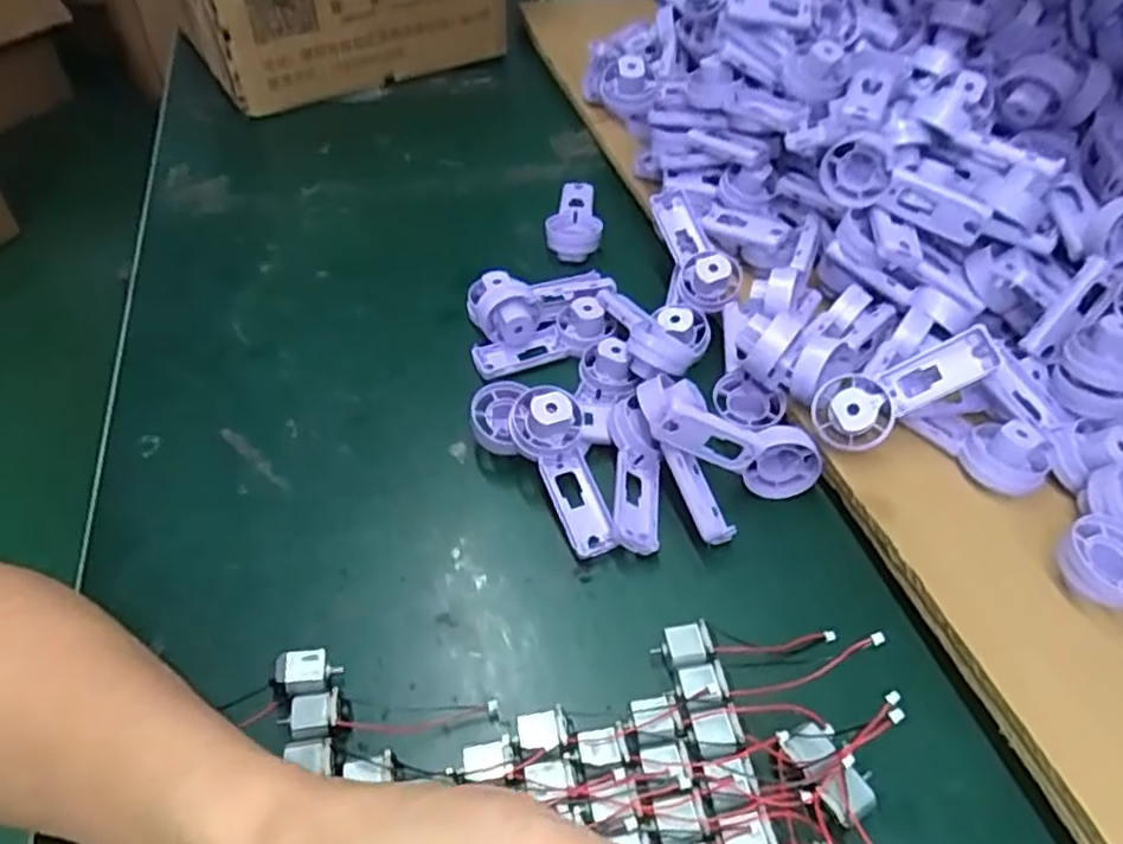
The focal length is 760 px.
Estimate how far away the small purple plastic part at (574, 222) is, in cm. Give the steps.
Edges: (574, 182), (574, 263)
Actual span ≈ 6.1 cm
Span in the image = 263 − 182 = 81 px
Depth = focal length × actual span ÷ span in the image = 760 × 6.1 ÷ 81 = 57.2 cm
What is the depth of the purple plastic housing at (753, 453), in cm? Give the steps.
Edges: (650, 430), (822, 470)
Actual span ≈ 9.1 cm
Span in the image = √((822 − 650)² + (470 − 430)²) = 177 px
Depth = focal length × actual span ÷ span in the image = 760 × 9.1 ÷ 177 = 39.1 cm
